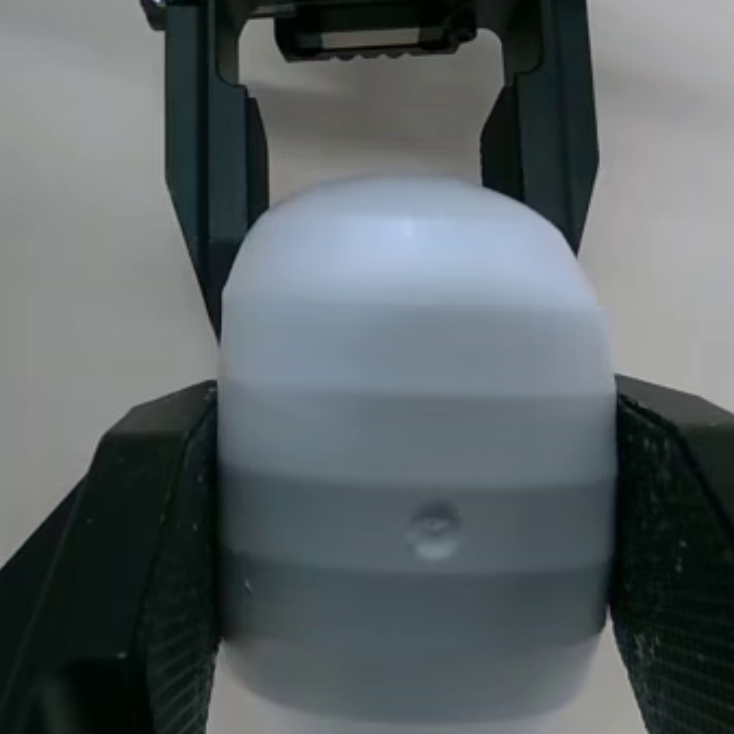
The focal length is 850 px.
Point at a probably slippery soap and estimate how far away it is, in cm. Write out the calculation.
Location: (418, 378)
Endpoints: (222, 476), (613, 476)
Apparent size = 613 - 222 = 391 px
Actual size: about 3.9 cm
Distance = focal length * actual size / apparent size = 850 * 3.9 / 391 = 8.5 cm
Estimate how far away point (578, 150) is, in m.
0.140
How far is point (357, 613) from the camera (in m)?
0.079
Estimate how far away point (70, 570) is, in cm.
6.3
